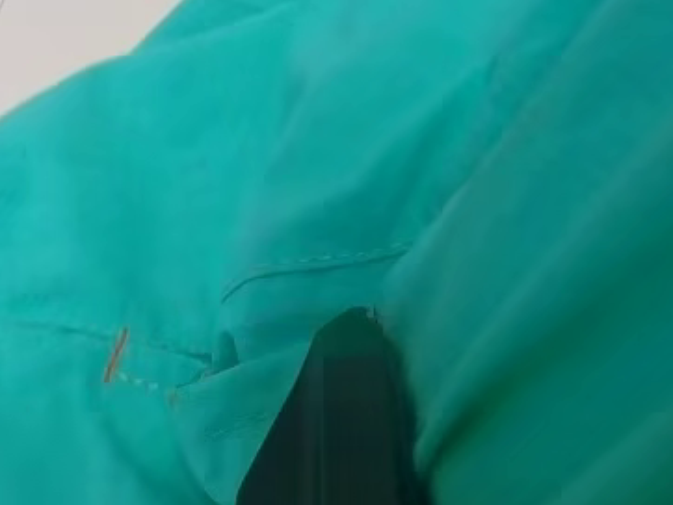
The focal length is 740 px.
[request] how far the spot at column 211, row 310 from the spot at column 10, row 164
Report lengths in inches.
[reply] 2.0
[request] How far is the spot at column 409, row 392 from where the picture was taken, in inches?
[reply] 3.0
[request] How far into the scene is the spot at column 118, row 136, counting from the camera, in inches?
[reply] 5.2
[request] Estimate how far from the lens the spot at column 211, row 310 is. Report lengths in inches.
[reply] 4.4
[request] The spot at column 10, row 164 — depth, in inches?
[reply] 5.1
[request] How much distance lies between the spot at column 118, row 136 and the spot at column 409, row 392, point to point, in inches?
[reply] 3.2
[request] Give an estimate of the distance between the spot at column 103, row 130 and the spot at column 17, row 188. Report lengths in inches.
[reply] 0.7
